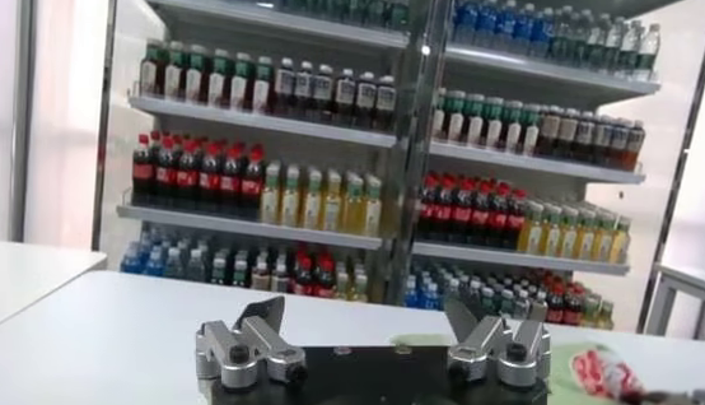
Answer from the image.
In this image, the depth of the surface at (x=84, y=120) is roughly 1.98 metres.
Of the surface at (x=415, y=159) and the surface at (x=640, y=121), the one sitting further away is the surface at (x=640, y=121).
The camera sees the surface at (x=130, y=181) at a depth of 1.41 metres.
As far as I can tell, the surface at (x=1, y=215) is 1.87 metres from the camera.
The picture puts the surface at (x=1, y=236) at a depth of 1.89 metres.
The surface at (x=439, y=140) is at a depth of 1.52 metres.
